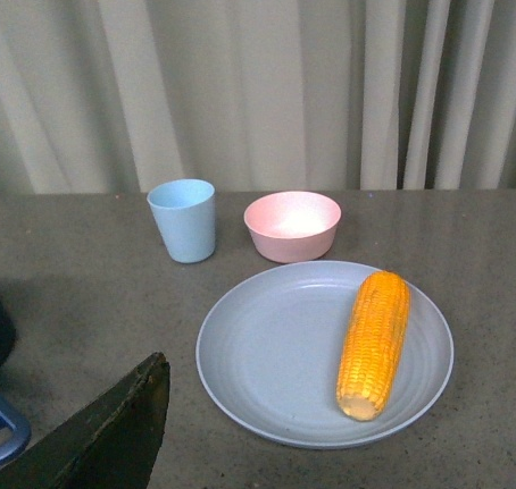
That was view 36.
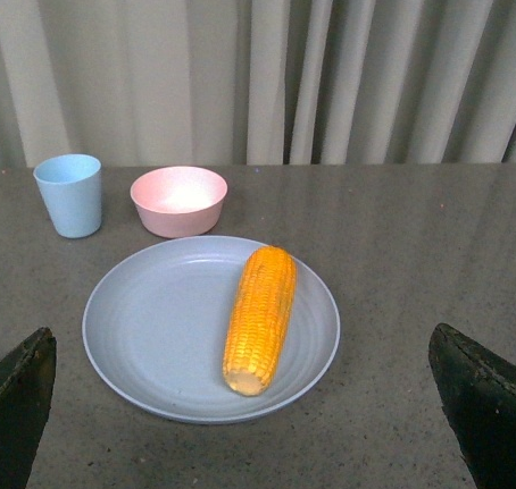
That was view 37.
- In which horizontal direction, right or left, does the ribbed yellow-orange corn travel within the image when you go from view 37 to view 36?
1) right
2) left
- 1)
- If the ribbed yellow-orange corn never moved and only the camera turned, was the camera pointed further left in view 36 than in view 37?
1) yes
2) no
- 1)
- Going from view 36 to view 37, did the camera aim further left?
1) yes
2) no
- 2)
